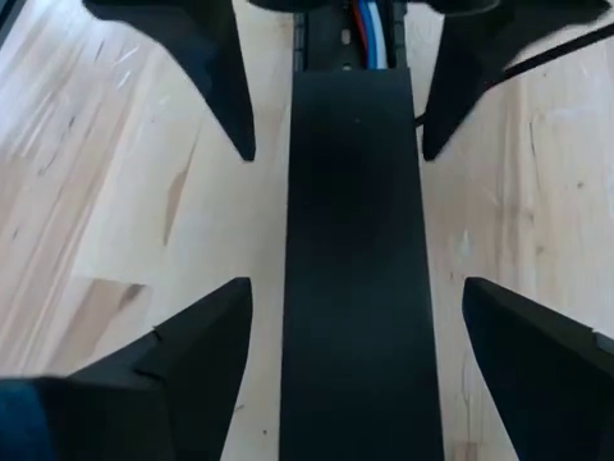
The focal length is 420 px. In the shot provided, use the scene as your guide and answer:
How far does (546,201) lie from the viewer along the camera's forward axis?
20.0 centimetres

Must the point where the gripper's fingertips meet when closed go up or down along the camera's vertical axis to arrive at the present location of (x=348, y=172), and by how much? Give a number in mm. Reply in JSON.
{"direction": "up", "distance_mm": 41}

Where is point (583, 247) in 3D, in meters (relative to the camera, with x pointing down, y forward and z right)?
(0.008, 0.191, 0.132)

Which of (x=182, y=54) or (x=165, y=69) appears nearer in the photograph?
(x=182, y=54)

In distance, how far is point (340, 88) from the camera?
177mm

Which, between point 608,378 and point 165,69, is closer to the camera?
point 608,378

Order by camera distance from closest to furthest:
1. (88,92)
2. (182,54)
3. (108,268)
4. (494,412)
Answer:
(182,54) → (494,412) → (108,268) → (88,92)

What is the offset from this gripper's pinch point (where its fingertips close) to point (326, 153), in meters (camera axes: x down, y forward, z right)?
(-0.049, 0.057, -0.008)

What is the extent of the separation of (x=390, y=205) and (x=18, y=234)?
185 mm

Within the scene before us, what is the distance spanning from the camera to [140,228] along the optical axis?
0.21 m

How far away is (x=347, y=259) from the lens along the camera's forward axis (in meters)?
0.15

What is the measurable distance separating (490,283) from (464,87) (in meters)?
0.08

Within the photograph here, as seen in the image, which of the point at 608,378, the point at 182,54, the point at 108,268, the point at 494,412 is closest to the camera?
the point at 608,378

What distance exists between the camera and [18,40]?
26.5cm

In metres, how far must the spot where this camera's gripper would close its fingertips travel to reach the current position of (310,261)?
0.04

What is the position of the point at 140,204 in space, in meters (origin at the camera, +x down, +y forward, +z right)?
(-0.013, 0.216, -0.084)

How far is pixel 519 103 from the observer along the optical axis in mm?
222

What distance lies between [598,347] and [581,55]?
0.23 metres

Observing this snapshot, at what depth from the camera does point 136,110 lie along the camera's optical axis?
23.8 centimetres

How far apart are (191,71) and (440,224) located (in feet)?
0.43

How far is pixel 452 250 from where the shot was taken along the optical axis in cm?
19.9

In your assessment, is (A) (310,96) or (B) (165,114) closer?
(A) (310,96)

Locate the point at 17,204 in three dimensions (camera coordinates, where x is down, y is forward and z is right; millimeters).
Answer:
(-14, 221, -149)

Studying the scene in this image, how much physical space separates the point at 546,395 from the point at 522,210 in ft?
0.48

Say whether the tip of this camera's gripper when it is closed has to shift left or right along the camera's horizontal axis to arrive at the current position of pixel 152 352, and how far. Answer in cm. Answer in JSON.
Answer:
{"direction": "left", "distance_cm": 4.1}

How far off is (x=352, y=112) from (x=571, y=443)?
13.7 cm

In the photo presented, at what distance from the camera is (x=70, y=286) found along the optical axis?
7.95 inches
